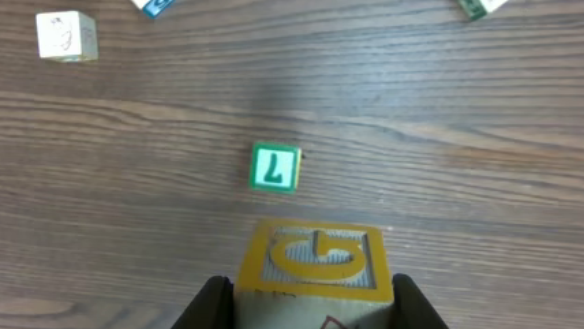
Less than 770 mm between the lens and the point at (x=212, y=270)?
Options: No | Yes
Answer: Yes
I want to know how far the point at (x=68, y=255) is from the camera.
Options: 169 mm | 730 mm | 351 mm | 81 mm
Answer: 351 mm
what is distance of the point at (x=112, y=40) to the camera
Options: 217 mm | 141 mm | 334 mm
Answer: 334 mm
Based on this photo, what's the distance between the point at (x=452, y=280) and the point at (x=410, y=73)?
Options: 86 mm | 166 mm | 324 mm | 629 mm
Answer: 166 mm
